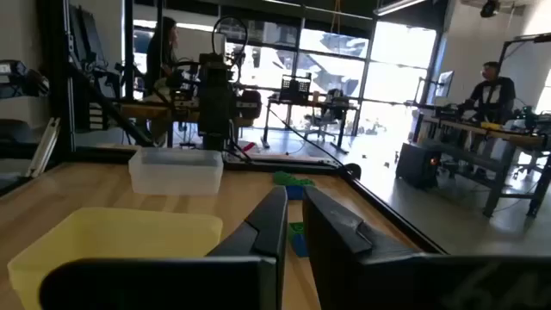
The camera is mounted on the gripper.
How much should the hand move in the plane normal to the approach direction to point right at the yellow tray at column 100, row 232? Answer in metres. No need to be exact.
Shift 0.24 metres to the left and 0.17 metres down.

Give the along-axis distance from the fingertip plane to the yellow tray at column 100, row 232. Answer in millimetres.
Around 207 millimetres to go.

